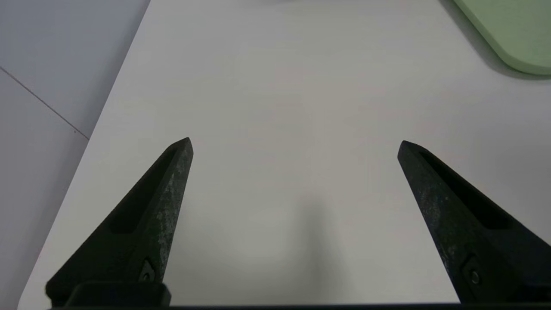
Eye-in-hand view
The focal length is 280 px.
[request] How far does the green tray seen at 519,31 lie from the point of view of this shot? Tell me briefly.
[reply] Roughly 268 millimeters.
